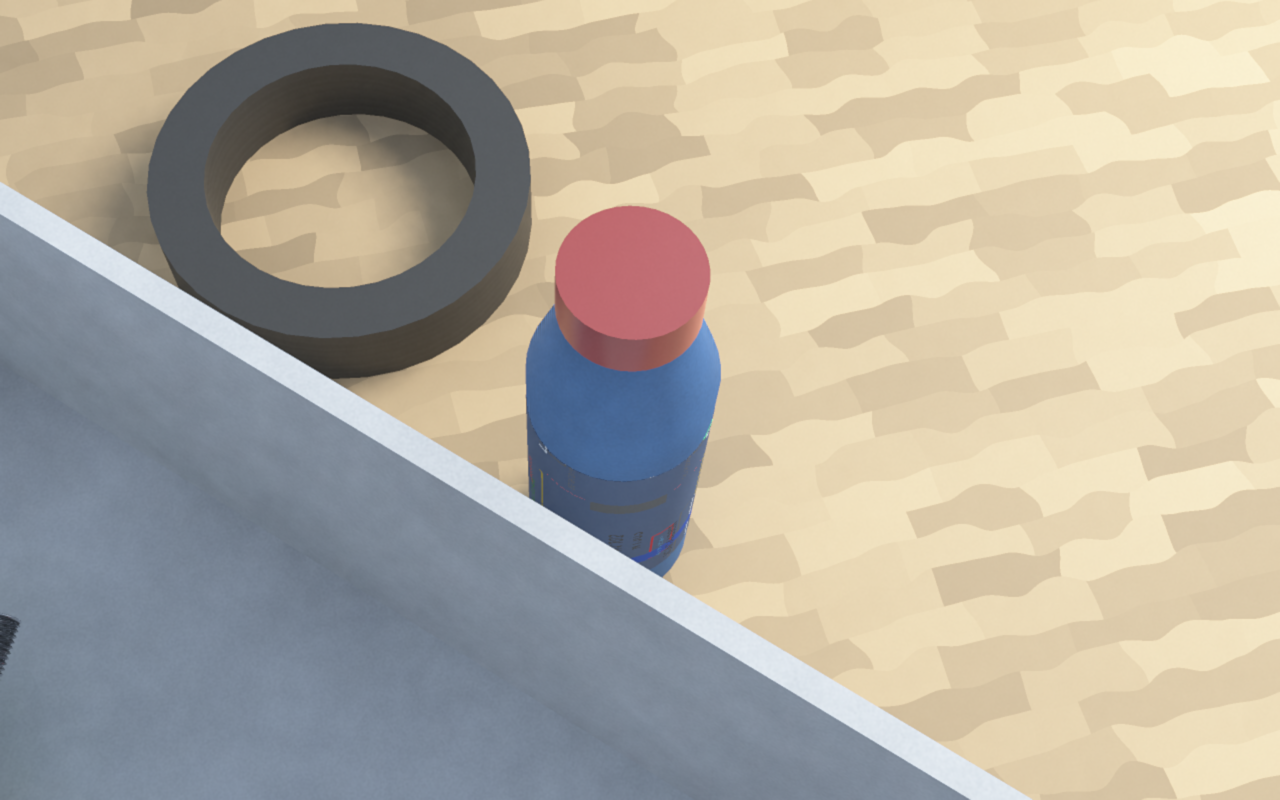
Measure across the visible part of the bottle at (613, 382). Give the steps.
Real span ≈ 4.1 cm
Edges: (526, 363), (714, 406)
Span in the image = sqrt((714 - 526)^2 + (406 - 363)^2) = 193 px
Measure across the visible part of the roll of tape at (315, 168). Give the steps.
Real span ≈ 11.0 cm
Edges: (186, 91), (512, 286)
Span in the image = sqrt((512 - 186)^2 + (286 - 91)^2) = 380 px
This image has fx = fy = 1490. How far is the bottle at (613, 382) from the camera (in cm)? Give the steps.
Distance from the camera = focal length * real span / span in the image = 1490 * 4.1 / 193 = 31.7 cm
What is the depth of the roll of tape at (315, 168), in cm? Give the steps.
Distance from the camera = focal length * real span / span in the image = 1490 * 11.0 / 380 = 43.1 cm
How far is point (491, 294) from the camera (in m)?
0.420
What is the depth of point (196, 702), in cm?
37.3
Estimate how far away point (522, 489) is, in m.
0.407
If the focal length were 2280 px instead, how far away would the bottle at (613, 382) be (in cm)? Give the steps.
Distance from the camera = focal length * real span / span in the image = 2280 * 4.1 / 193 = 48.4 cm
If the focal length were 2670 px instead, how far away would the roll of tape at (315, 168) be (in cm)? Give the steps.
Distance from the camera = focal length * real span / span in the image = 2670 * 11.0 / 380 = 77.3 cm
